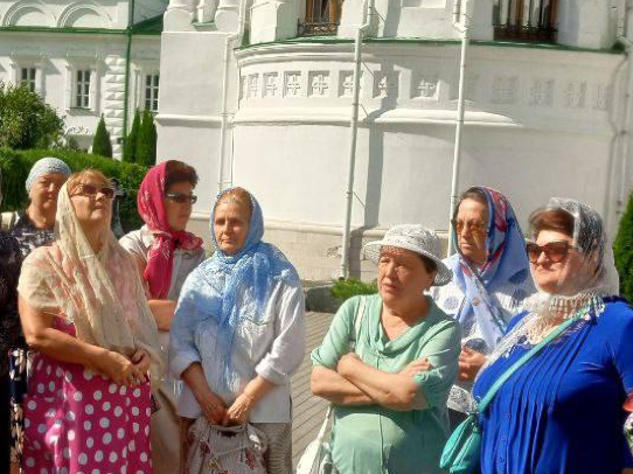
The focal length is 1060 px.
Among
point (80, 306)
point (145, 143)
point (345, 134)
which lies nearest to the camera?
point (80, 306)

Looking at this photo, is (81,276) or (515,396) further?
(81,276)

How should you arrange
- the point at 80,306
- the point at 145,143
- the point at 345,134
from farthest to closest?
the point at 145,143, the point at 345,134, the point at 80,306

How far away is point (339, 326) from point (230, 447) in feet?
2.79

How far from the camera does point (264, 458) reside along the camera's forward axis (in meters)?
4.55

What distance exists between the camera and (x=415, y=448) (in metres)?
3.80

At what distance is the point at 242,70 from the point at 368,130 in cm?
281

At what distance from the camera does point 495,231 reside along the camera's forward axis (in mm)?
4516

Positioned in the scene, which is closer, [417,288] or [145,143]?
[417,288]

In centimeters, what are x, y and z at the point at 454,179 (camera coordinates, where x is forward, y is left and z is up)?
(1560, -201, 84)

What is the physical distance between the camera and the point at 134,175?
25.7 metres

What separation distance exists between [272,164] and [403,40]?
2834 millimetres

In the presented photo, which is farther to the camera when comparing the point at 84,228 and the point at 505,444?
the point at 84,228

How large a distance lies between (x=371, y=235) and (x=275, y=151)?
83.8 inches

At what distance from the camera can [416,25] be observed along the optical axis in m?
15.9

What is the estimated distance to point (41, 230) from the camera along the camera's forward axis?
5143 mm

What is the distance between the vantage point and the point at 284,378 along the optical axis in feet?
14.7

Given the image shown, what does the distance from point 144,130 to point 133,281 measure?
30241mm

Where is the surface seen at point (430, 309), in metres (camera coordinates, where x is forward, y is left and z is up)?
(3.94, -0.42, -0.27)

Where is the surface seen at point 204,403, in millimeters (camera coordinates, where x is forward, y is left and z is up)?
(4434, 466, -694)

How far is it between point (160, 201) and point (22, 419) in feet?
4.21

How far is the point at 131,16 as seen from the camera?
146 ft

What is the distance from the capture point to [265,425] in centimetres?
452
